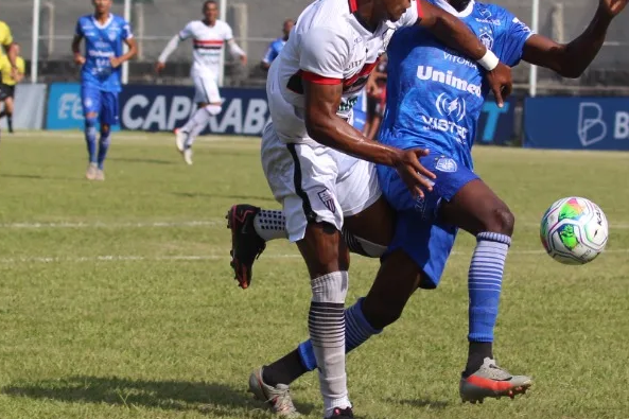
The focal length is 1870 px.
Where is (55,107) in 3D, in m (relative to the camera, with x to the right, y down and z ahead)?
(-5.89, -2.32, 42.56)

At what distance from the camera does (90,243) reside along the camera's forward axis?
43.7 ft

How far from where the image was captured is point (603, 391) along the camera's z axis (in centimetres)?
730

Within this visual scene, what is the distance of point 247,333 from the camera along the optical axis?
898cm

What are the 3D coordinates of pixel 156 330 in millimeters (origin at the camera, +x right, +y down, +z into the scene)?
(-759, 580, 8963)

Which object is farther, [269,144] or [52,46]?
[52,46]

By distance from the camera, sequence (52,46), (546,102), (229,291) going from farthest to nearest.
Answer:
1. (52,46)
2. (546,102)
3. (229,291)

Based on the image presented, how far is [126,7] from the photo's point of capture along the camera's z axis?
44.3 metres

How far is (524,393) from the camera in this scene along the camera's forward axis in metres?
6.86

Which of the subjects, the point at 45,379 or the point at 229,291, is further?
the point at 229,291

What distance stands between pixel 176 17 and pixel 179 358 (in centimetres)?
3693

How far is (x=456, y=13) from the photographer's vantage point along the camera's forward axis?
7.44m

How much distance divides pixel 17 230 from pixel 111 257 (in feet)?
6.66

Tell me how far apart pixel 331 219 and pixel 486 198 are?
27.5 inches

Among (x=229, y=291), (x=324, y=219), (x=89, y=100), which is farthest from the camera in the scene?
(x=89, y=100)

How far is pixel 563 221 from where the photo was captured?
7.58 meters

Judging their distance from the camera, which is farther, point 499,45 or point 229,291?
point 229,291

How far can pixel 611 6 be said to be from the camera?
7.17 metres

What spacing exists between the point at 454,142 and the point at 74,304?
10.6ft

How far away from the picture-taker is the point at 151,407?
6.79m

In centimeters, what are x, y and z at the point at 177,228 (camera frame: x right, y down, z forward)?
(-108, 15, 1473)

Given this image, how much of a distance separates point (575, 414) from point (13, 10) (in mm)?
40291

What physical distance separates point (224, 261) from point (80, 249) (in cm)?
117
